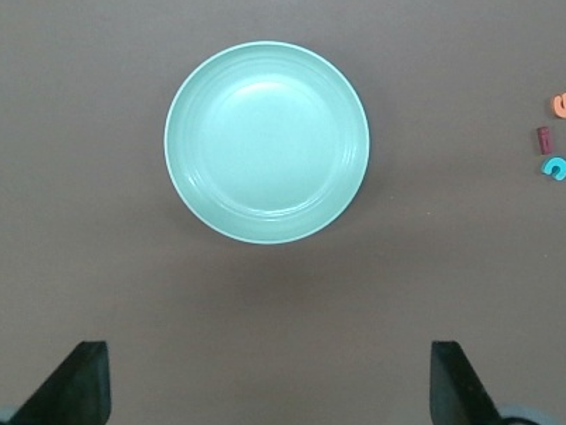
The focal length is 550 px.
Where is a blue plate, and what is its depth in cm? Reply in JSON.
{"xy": [265, 134], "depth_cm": 54.8}
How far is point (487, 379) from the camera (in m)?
0.59
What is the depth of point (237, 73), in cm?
53.4
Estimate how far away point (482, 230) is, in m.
0.57
